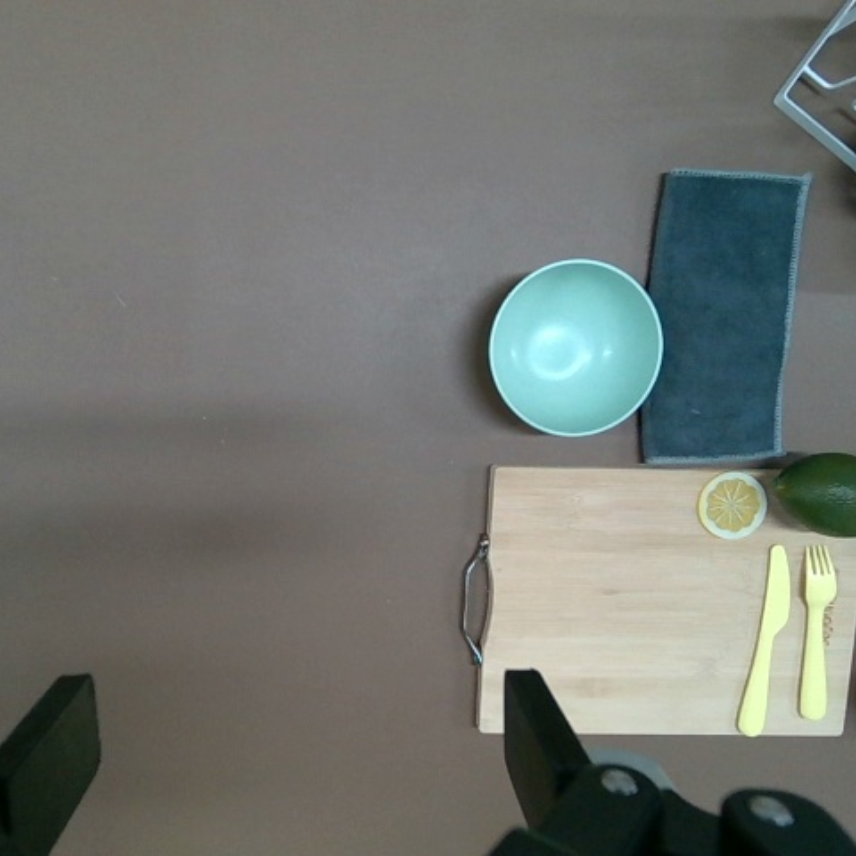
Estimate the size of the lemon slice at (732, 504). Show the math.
Physical span ~ 5.8 cm
Opposite edges: (708, 530), (757, 480)
Span in pixels = sqrt((757 - 708)**2 + (530 - 480)**2) = 70 px
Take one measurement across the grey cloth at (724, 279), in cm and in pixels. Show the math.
Physical span ~ 23.8 cm
Opposite edges: (705, 463), (735, 174)
Span in pixels = sqrt((735 - 705)**2 + (463 - 174)**2) = 291 px
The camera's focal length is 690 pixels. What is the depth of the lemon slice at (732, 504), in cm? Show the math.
Distance from the camera = focal length * physical span / span in pixels = 690 * 5.8 / 70 = 57.2 cm
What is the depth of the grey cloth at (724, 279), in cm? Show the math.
Distance from the camera = focal length * physical span / span in pixels = 690 * 23.8 / 291 = 56.4 cm
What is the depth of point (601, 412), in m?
0.541
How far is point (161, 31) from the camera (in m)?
0.532
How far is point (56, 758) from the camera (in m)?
0.127
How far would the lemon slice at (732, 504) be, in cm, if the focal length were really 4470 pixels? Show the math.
Distance from the camera = focal length * physical span / span in pixels = 4470 * 5.8 / 70 = 370.4 cm
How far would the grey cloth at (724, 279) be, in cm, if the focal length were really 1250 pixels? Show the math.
Distance from the camera = focal length * physical span / span in pixels = 1250 * 23.8 / 291 = 102.2 cm
